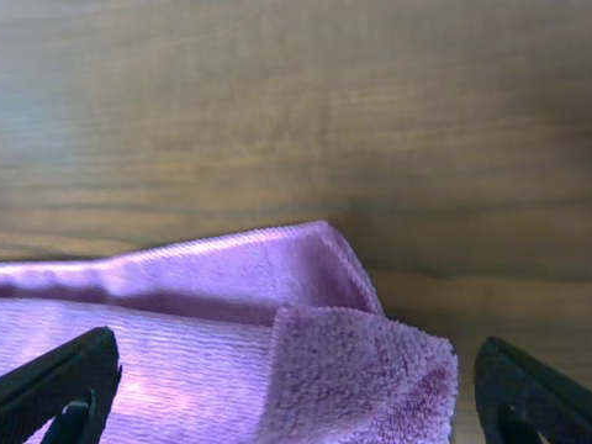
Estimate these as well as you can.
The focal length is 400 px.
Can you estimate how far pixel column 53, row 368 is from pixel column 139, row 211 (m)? 0.142 meters
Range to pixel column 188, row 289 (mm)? 185 millimeters
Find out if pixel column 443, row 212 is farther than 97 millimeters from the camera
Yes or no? yes
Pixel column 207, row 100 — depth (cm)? 21.9 centimeters
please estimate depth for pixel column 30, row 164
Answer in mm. 242 millimeters
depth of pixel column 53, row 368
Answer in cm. 7.5 centimeters
